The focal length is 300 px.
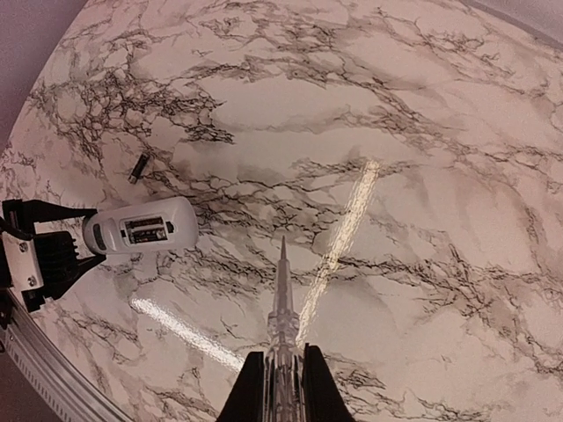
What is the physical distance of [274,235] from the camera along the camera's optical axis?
305 millimetres

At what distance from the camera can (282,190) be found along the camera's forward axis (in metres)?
0.31

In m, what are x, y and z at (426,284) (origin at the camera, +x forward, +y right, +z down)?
(0.263, 0.147, 0.073)

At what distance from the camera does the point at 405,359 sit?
25.4 cm

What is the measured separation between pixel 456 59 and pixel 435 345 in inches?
12.76

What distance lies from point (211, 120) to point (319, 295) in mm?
233

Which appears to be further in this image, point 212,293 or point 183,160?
point 183,160

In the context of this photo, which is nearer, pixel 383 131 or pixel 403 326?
pixel 403 326

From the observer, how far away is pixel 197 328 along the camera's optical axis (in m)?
0.31

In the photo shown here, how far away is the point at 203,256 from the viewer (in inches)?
12.57

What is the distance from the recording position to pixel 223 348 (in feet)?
0.97

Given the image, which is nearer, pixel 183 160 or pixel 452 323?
pixel 452 323

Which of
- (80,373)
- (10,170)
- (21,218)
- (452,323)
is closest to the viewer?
(21,218)

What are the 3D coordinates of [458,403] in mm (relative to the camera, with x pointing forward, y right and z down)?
(230, 191, 202)

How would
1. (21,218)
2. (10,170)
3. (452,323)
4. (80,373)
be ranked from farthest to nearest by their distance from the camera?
(10,170)
(80,373)
(452,323)
(21,218)

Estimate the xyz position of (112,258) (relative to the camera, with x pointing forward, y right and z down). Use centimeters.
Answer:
(34.8, -20.8, 6.3)

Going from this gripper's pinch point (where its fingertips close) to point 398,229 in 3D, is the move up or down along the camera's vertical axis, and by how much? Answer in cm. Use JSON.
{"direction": "up", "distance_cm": 3.1}

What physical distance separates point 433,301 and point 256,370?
0.805ft

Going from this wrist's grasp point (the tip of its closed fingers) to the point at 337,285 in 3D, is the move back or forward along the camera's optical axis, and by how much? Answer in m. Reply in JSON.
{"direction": "forward", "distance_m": 0.189}

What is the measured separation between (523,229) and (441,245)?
10.3cm

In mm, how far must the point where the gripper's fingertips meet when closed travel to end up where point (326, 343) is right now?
204

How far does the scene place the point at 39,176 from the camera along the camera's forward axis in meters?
0.42

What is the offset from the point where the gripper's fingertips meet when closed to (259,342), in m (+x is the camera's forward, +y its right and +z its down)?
(0.196, -0.018, 0.085)

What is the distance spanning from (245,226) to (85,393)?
0.35 metres

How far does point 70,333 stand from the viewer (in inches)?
13.69

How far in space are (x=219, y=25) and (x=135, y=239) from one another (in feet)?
1.04

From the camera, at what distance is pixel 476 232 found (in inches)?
10.17
